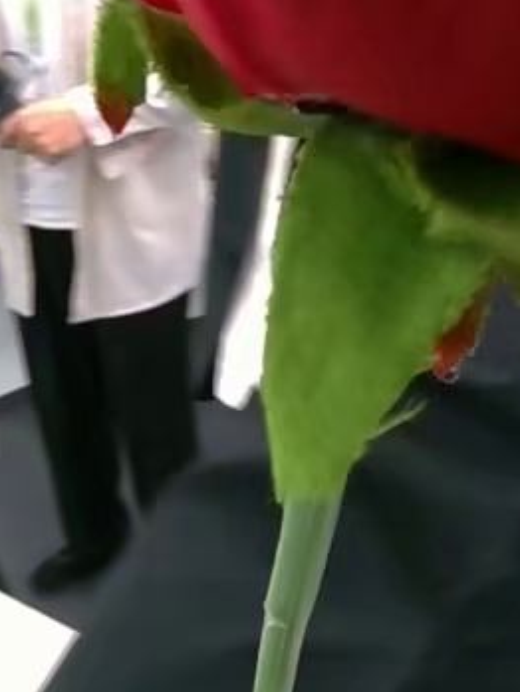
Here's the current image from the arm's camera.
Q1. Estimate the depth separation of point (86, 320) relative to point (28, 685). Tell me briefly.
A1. Roughly 0.9 m farther from the camera.

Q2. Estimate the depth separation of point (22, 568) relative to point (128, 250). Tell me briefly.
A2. Roughly 0.5 m farther from the camera.

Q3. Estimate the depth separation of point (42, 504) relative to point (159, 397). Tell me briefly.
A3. Roughly 0.6 m farther from the camera.

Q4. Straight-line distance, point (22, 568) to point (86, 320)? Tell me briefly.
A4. Looks like 0.8 m.

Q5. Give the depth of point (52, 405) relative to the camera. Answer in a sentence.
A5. I'd estimate 1.6 m.

